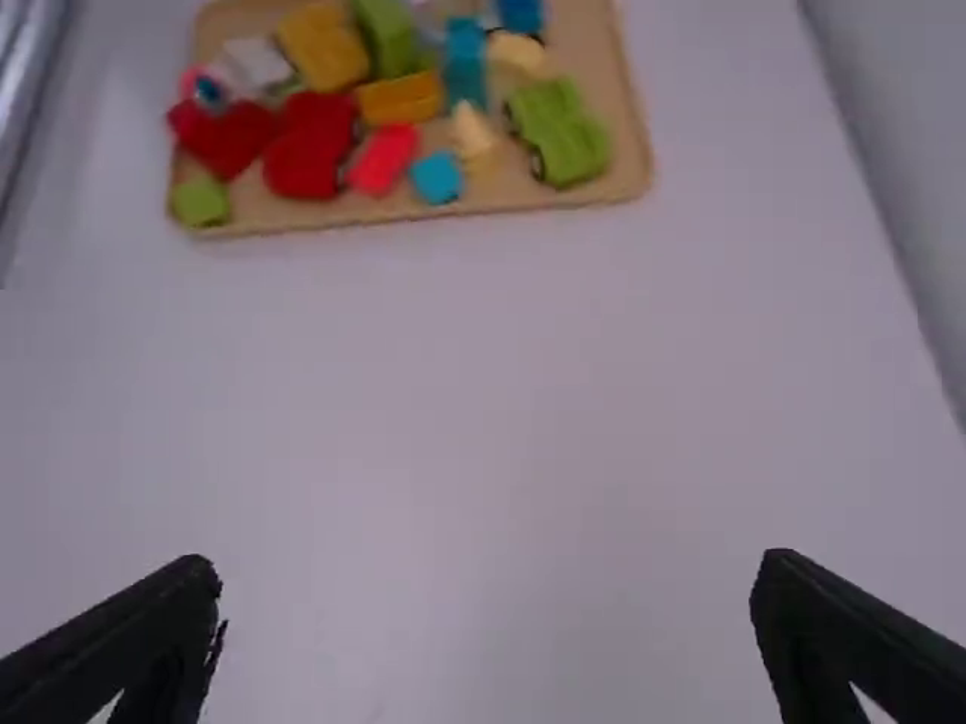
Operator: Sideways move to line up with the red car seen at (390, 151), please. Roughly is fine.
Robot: left 3 in
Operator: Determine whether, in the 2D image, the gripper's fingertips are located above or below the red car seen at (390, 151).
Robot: below
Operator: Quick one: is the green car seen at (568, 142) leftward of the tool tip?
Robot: nope
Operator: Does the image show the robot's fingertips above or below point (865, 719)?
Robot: above
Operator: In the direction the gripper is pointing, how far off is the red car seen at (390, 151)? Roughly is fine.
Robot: approx. 16 in
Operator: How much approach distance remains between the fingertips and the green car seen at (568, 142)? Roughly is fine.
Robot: approx. 16 in
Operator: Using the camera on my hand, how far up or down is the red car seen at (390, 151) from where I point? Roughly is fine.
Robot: up 1 in
